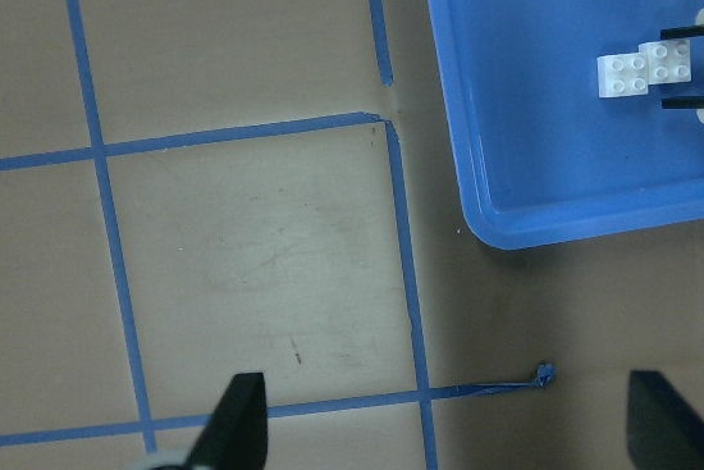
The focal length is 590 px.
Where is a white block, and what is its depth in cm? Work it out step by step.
Pixel: (624, 72)
Endpoints: (598, 77), (647, 73)
Apparent size = sqrt((647 - 598)**2 + (77 - 73)**2) = 49 px
True size ~ 3.7 cm
Distance = focal length * true size / apparent size = 590 * 3.7 / 49 = 44.6 cm
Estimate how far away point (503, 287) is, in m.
0.493
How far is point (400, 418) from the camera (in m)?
0.506
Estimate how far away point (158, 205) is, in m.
0.489
